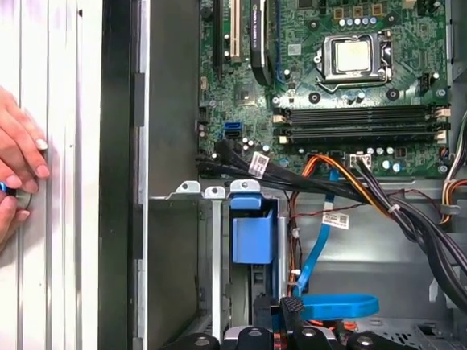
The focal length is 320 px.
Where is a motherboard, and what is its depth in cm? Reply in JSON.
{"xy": [335, 74], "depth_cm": 31.5}
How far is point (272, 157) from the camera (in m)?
0.323
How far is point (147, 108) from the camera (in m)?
0.186
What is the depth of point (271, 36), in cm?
27.3
